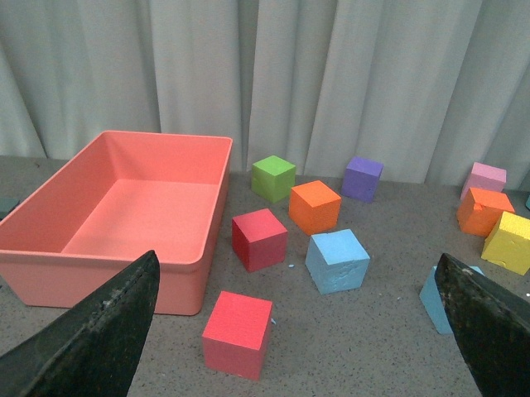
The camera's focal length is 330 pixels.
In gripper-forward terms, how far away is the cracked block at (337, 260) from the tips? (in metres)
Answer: 0.251
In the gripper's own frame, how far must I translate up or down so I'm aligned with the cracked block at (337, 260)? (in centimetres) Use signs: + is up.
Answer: -20.9
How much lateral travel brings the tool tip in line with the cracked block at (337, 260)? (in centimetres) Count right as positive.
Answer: 8.4
